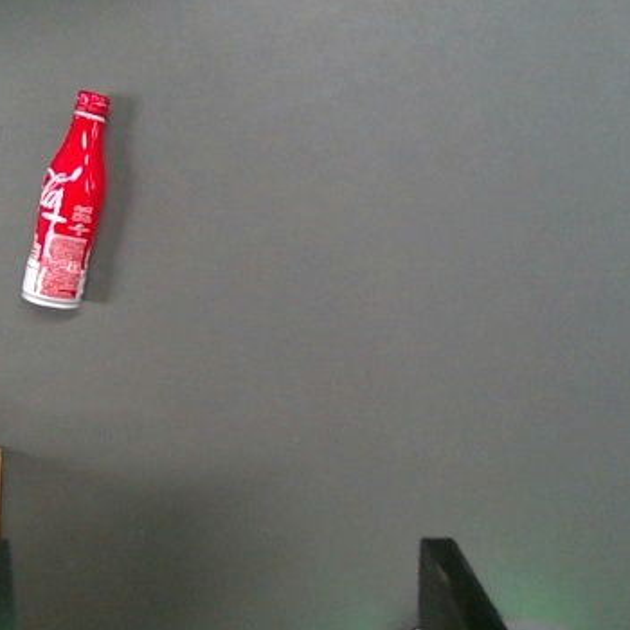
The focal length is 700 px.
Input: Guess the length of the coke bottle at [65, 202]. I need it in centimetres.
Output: Lengthwise, the coke bottle at [65, 202] comes in at around 18.8 cm.
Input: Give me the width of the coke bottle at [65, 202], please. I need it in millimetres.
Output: A grasp on the coke bottle at [65, 202] requires a jaw opening of about 53 mm.
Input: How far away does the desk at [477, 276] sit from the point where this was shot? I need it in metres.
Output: The desk at [477, 276] has a depth from the camera of 0.643 m.
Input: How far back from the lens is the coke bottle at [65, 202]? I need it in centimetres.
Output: In this image, the depth of the coke bottle at [65, 202] is roughly 58.9 cm.
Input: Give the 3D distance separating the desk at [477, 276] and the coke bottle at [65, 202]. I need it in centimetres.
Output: Measured point to point, the desk at [477, 276] and the coke bottle at [65, 202] are 37.7 cm apart.
